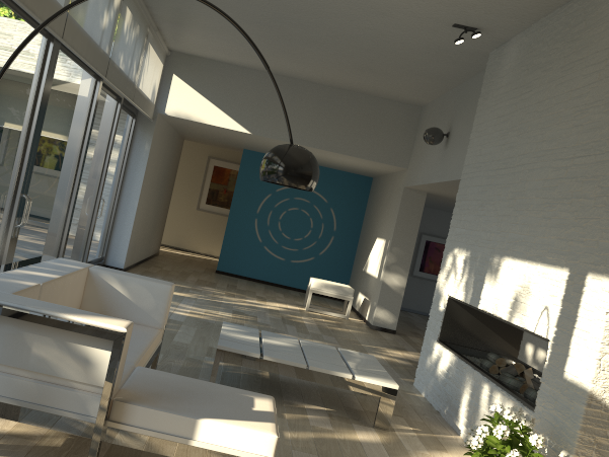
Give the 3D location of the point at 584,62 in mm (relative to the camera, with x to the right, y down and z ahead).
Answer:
(1684, -1005, 5559)

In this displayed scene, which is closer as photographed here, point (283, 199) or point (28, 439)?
point (28, 439)

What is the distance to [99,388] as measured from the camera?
3.56 m

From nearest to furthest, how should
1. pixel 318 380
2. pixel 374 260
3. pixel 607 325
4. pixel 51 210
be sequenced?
1. pixel 607 325
2. pixel 318 380
3. pixel 51 210
4. pixel 374 260

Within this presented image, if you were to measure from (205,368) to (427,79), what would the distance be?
486cm

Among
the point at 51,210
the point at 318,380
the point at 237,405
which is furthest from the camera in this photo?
the point at 51,210

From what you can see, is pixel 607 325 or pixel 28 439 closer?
pixel 28 439

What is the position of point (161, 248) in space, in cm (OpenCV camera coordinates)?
(-295, 42, 1842)

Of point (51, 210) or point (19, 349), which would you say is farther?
point (51, 210)

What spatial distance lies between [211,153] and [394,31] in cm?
1145

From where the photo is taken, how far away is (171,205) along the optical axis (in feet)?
62.9

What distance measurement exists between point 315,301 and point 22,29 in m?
9.48

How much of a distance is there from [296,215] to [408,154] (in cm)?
378

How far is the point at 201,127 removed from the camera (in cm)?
1274

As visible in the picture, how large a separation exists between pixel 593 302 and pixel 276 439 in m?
1.90

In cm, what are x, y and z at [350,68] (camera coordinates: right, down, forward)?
(52, -185, 1040)

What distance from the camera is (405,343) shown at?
11.4m

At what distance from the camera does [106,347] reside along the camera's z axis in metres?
3.53

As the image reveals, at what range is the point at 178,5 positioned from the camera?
351 inches

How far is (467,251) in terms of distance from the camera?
733 centimetres

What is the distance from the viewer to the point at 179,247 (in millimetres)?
19215

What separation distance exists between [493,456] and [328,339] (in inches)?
219

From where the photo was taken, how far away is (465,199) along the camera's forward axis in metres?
7.77
